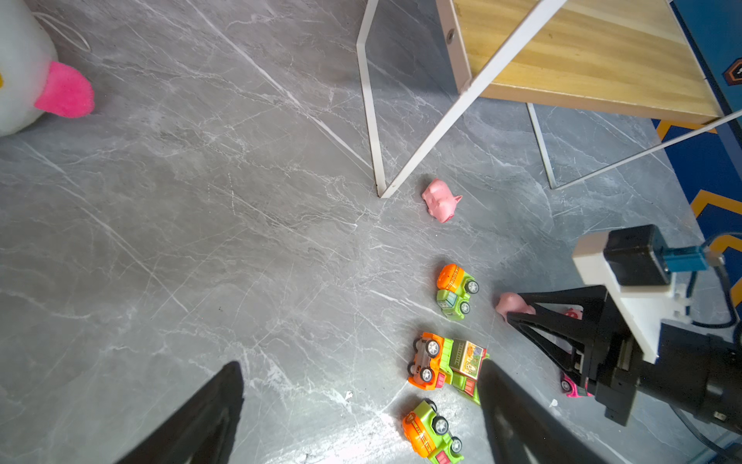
lateral gap from the jaws to the held pig at pixel (512, 304):
Right by 17.2 centimeters.
forward reach from the fingertips to the held pig at pixel (512, 304):
16.6 centimeters.
